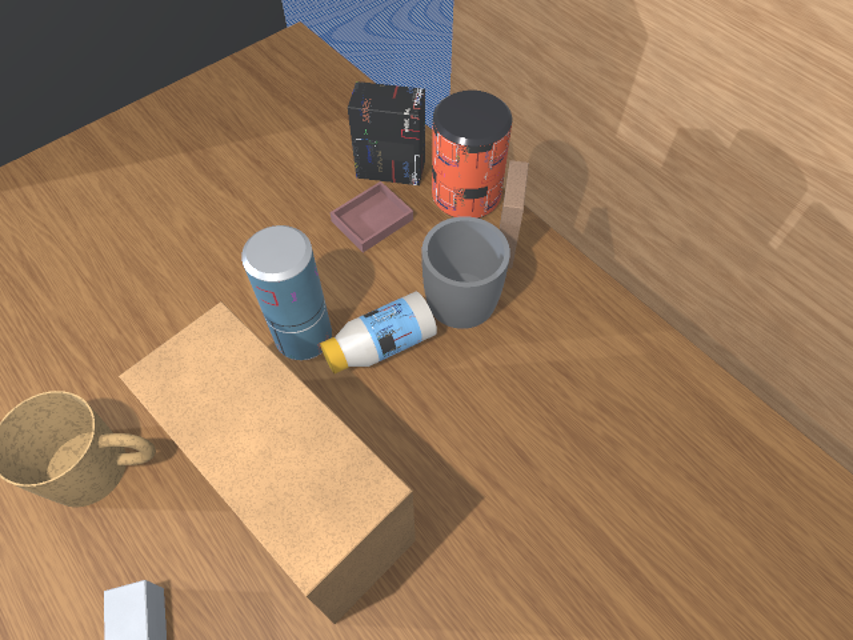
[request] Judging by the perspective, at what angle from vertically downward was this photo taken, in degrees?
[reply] 31°.
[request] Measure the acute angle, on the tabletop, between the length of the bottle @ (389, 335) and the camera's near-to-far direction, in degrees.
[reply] 61°.
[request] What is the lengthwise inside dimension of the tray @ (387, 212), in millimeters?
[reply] 61 millimeters.
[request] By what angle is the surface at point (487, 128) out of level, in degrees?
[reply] 0°.
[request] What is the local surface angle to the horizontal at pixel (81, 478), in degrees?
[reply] 87°.
